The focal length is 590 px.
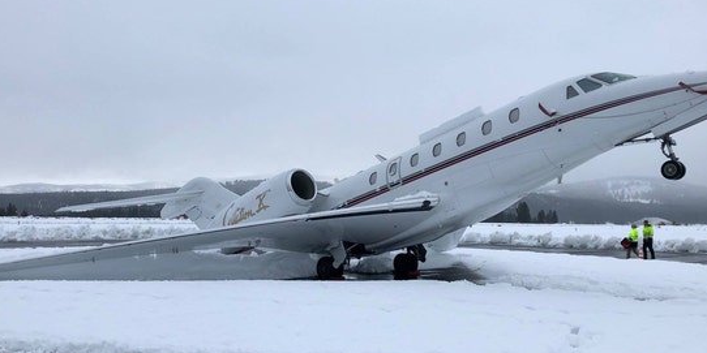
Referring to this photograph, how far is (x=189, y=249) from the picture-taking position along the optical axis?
12830 mm

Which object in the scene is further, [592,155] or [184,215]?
[184,215]

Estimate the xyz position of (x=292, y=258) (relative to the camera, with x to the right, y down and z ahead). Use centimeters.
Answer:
(-162, 219, 1559)

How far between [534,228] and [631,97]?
3716cm

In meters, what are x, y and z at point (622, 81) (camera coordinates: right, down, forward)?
(4.97, -1.75, 10.82)

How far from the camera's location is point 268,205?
15.0m

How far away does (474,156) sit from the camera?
40.5ft

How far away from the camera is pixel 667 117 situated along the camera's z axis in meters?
10.1

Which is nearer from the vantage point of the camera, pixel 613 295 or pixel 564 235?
pixel 613 295

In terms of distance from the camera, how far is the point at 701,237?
31.7 m

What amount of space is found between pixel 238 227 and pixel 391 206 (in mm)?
3335

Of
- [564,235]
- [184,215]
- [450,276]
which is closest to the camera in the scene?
[450,276]

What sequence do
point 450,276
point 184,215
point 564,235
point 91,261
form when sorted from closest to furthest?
point 91,261 < point 450,276 < point 184,215 < point 564,235

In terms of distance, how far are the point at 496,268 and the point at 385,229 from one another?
12.2 feet

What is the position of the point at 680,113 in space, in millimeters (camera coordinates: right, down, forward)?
(5545, -1061, 9959)

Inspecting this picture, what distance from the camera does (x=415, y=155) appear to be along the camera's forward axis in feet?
44.7

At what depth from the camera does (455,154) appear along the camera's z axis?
1268 cm

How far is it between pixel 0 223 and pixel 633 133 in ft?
182

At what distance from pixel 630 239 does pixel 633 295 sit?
12.3 meters

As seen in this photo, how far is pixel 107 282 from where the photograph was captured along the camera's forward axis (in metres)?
11.1

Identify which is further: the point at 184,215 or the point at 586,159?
the point at 184,215

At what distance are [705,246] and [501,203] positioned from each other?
1857cm

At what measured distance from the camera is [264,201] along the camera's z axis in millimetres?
15105
